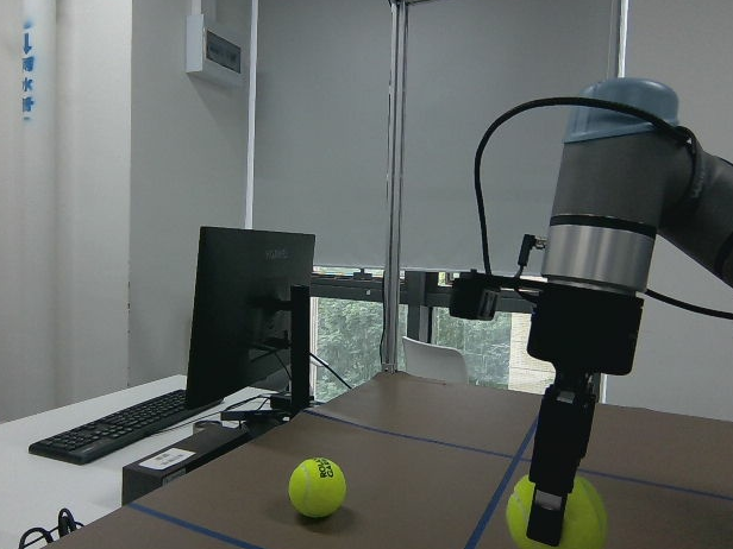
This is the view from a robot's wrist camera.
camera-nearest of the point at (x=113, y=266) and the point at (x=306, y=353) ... point at (x=306, y=353)
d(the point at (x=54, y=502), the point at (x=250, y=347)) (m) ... 0.418
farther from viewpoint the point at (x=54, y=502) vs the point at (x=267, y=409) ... point at (x=267, y=409)
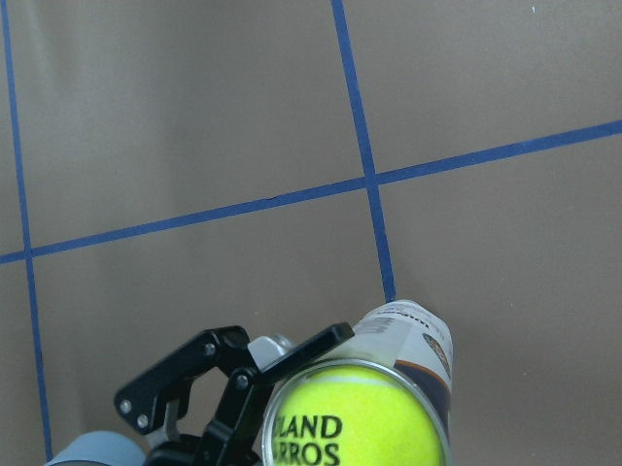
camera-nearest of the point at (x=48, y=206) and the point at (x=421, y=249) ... point at (x=421, y=249)
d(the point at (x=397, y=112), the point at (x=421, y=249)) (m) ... 0.120
